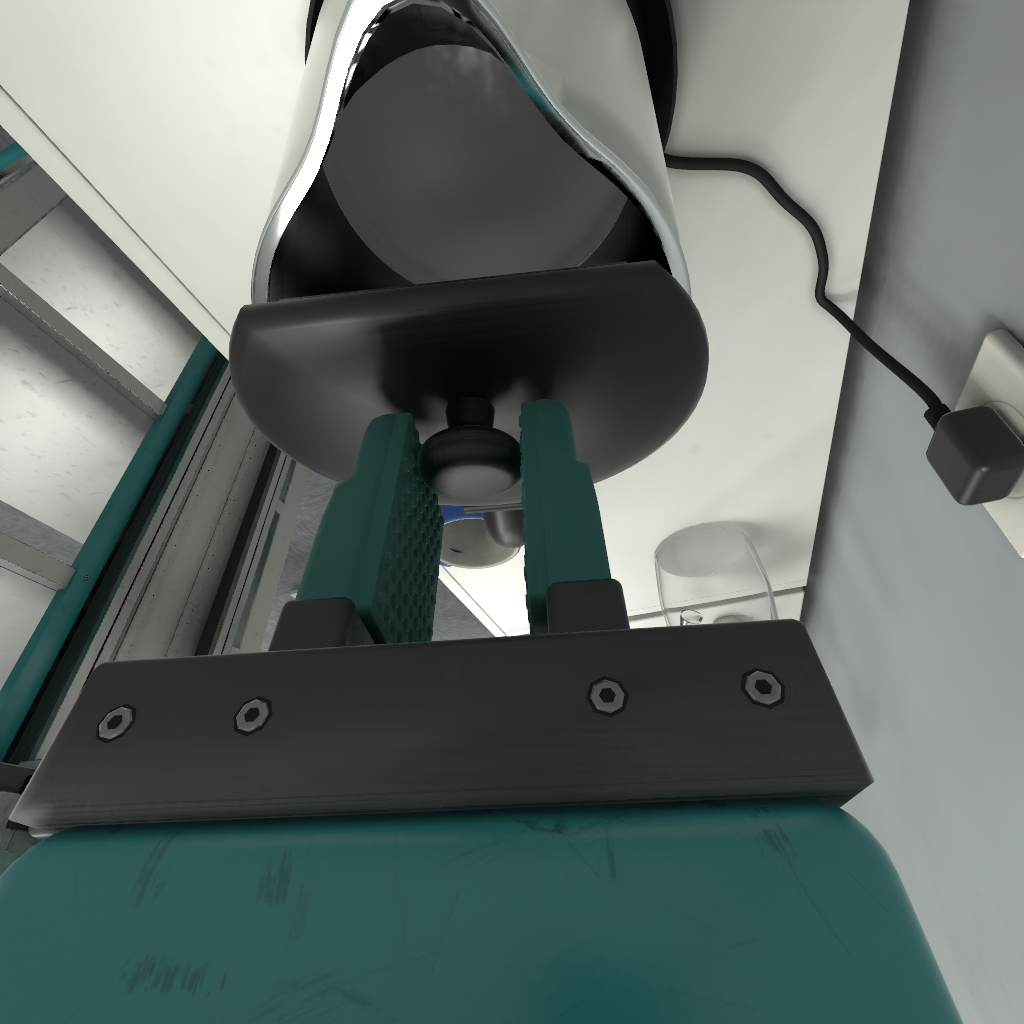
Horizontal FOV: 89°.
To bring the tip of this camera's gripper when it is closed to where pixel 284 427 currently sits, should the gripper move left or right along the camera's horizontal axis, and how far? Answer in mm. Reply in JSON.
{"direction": "left", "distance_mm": 49}

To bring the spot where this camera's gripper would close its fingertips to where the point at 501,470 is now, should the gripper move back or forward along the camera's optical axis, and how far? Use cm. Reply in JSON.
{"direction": "back", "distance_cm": 1.8}

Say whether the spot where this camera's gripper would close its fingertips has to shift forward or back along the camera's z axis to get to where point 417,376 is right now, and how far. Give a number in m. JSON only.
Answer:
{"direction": "back", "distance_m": 0.017}

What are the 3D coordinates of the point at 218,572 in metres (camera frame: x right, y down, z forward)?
(-0.410, 0.084, 0.729)

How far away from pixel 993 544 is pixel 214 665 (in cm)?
39.4

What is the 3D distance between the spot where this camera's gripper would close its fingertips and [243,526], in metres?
0.756

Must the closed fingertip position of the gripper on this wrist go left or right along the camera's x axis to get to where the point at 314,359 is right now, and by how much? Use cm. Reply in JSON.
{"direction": "left", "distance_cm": 3.3}

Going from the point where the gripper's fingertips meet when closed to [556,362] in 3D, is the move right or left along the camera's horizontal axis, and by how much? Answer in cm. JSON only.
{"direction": "right", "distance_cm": 1.8}

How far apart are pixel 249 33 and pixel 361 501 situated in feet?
0.955

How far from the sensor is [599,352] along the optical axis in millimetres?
110

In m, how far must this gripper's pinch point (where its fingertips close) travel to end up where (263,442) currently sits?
0.856

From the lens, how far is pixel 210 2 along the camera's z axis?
0.792ft

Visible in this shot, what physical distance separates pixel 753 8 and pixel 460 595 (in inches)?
23.97

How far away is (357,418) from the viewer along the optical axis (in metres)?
0.125

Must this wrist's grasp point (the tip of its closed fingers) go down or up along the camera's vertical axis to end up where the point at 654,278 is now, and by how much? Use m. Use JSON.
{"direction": "up", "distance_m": 0.033}

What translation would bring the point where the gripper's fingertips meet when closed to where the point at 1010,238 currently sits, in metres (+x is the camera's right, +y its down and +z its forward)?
(0.235, -0.113, 0.106)

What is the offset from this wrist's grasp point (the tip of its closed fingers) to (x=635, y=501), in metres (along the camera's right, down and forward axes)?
(0.138, 0.000, 0.418)

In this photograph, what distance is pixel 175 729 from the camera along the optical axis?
6.4cm

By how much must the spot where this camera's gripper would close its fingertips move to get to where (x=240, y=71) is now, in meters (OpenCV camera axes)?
(-0.128, -0.210, 0.131)

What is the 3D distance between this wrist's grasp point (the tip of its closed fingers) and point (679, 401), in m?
0.054
